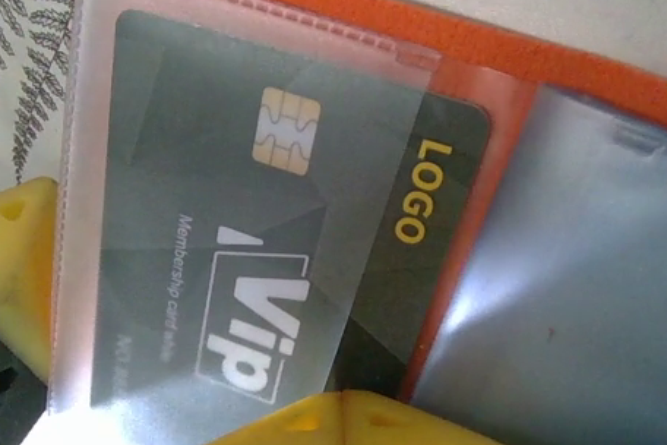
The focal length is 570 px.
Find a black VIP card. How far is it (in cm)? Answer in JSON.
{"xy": [275, 174], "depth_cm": 8.2}
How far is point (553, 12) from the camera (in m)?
0.072
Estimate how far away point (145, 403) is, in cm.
10.3
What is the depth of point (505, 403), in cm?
8.1
